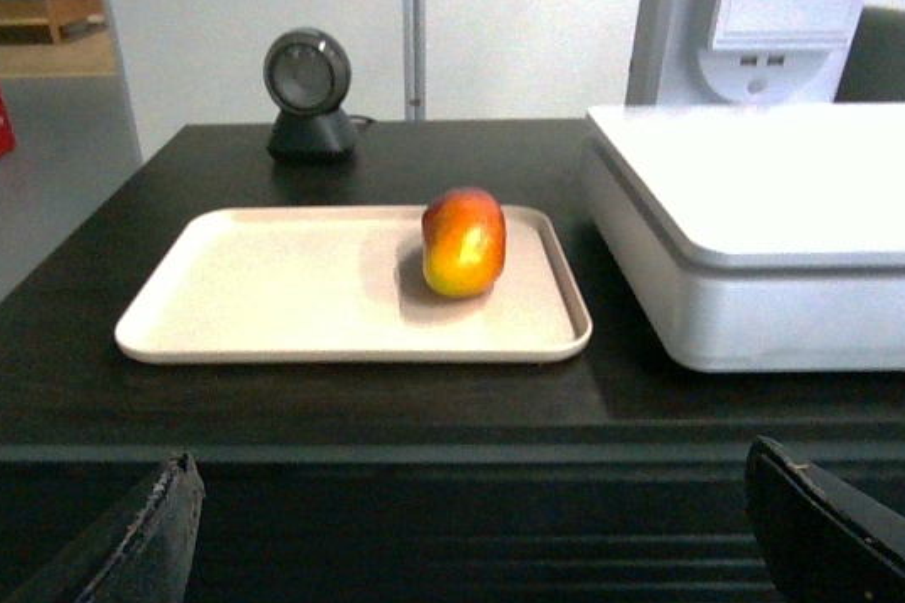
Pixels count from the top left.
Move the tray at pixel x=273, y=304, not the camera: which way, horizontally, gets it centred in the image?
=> Right.
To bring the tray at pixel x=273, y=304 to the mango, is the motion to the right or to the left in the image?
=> Right.
